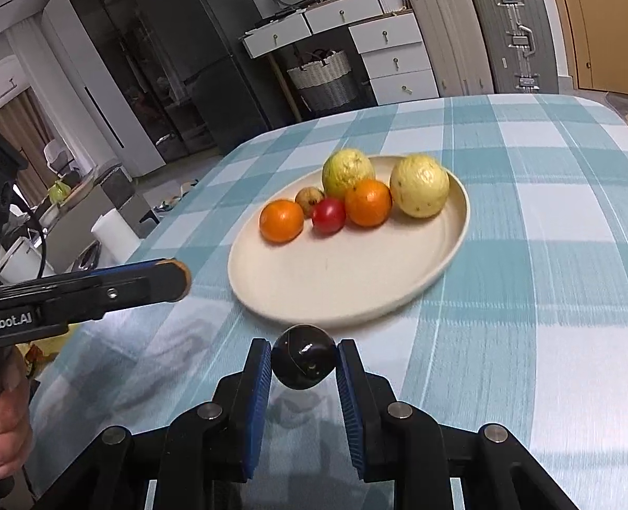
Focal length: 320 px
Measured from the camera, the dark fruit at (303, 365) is 4.6 inches away.
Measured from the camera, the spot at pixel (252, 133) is 82.4 inches away.
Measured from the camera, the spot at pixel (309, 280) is 9.8 inches away.
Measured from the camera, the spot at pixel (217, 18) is 60.1 inches away.
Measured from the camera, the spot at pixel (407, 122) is 16.6 inches away.
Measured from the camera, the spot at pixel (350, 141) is 16.7 inches away.
